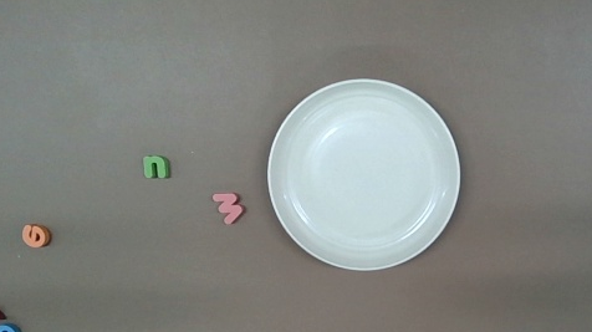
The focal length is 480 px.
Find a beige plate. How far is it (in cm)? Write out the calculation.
Pixel: (363, 174)
Edge pixels: (268, 175), (460, 175)
Size in the image = 460 - 268 = 192 px
Physical size ≈ 19.9 cm
Distance = focal length · physical size / size in the image = 480 · 19.9 / 192 = 49.8 cm
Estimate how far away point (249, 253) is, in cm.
54.1
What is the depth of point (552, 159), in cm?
51.3
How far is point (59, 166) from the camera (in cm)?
52.6
